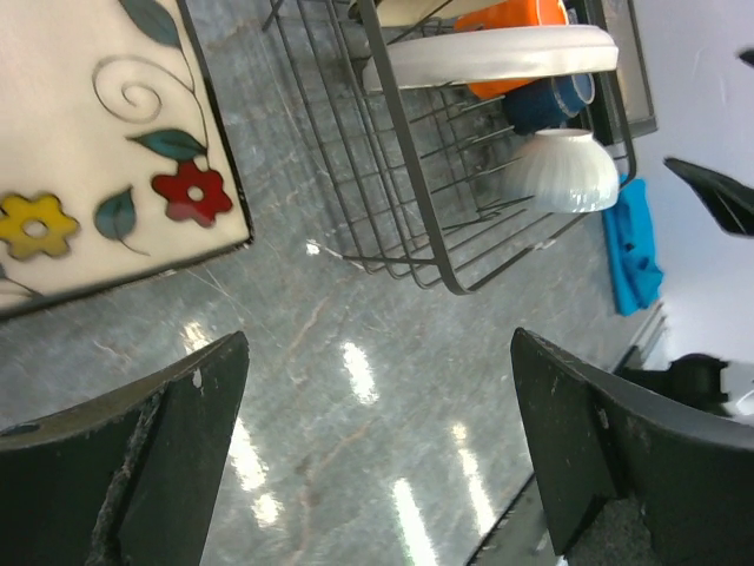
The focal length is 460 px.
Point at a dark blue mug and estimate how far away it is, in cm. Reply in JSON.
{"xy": [550, 100], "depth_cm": 48.0}
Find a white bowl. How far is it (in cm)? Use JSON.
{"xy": [561, 168], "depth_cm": 42.9}
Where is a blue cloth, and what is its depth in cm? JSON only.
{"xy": [637, 276], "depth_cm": 77.1}
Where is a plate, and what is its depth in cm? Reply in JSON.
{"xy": [483, 56], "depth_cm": 26.8}
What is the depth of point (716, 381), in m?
0.625
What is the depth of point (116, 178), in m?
0.245
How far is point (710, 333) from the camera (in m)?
0.916
